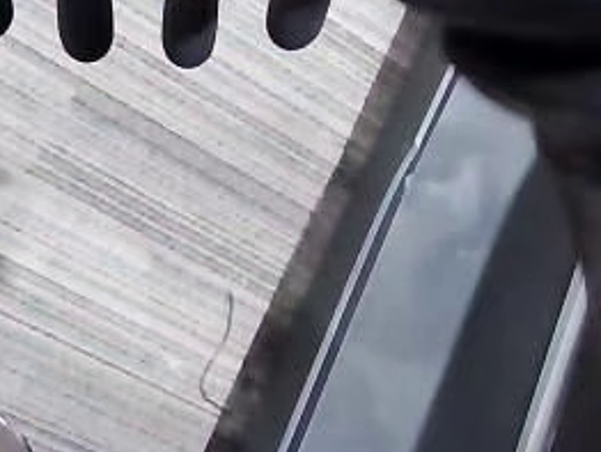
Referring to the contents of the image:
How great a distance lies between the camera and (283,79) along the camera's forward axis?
2.207 feet

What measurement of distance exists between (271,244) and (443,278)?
157mm

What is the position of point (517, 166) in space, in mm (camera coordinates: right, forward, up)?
(173, 620, 50)

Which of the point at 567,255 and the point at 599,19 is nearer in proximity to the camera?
the point at 599,19

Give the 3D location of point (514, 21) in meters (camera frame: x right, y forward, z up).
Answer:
(0.019, 0.068, 0.019)

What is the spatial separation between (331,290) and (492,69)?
522mm

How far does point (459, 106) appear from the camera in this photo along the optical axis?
59.9cm

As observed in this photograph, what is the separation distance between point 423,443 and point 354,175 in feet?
0.832

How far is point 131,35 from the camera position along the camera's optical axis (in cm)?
60.3

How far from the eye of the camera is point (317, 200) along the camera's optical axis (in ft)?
2.254

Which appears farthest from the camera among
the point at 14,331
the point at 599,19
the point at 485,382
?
the point at 485,382

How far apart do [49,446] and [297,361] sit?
220mm

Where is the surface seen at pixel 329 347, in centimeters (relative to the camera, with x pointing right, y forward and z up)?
(2.1, 55.3, -9.3)

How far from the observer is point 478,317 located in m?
0.607

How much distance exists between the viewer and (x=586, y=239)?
0.085 meters

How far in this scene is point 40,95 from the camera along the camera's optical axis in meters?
0.564

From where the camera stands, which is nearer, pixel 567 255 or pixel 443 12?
pixel 443 12

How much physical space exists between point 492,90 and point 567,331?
1.985ft

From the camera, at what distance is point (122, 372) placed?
23.36 inches

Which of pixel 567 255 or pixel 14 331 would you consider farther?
pixel 567 255

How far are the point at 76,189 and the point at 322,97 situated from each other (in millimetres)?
257

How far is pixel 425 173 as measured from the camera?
23.12 inches

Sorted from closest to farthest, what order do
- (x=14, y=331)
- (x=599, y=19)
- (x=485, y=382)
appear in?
(x=599, y=19), (x=14, y=331), (x=485, y=382)
